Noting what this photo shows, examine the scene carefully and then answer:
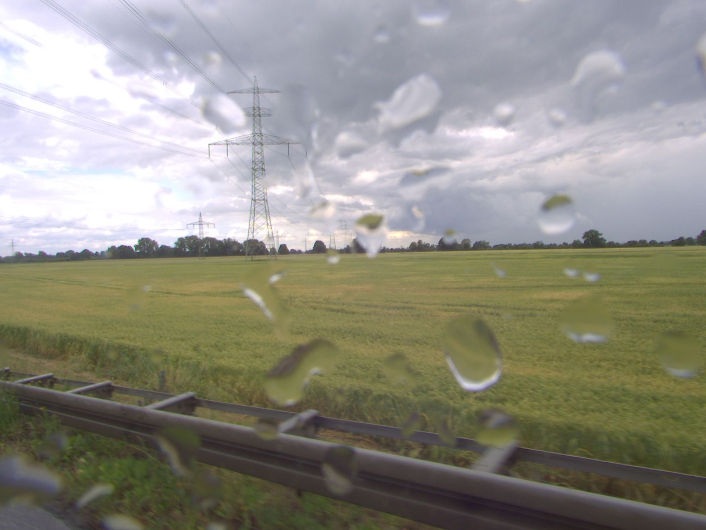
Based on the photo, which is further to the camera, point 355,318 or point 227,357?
point 355,318

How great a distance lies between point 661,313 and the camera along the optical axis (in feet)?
54.2

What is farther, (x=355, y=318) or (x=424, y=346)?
(x=355, y=318)

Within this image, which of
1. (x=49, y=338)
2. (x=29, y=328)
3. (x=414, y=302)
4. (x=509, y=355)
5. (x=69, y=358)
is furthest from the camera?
(x=414, y=302)

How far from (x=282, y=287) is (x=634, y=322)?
25938 millimetres

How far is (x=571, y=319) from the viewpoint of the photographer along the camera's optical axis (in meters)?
15.4

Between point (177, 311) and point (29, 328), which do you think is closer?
point (29, 328)

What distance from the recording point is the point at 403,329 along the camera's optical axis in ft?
47.0

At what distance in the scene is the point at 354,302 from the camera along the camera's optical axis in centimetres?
2240

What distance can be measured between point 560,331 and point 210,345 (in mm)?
10134

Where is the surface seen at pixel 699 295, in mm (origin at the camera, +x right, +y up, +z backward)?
(18460, -1573, -22578)

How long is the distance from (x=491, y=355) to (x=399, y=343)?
2.58 meters

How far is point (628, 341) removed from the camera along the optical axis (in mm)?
11357

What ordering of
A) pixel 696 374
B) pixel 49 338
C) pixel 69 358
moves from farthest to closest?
pixel 49 338 → pixel 69 358 → pixel 696 374

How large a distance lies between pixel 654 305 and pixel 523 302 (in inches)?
220

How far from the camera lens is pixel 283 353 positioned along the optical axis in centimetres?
1071

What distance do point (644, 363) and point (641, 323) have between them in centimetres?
649

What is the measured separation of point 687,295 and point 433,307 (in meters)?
14.5

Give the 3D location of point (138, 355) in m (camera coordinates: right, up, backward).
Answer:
(-5.14, -2.09, -10.91)

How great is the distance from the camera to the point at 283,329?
1477 cm

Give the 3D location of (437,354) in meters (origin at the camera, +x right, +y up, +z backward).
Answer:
(2.10, -2.13, -10.81)

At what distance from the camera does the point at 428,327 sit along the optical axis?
47.9ft

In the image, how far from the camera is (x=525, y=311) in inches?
727
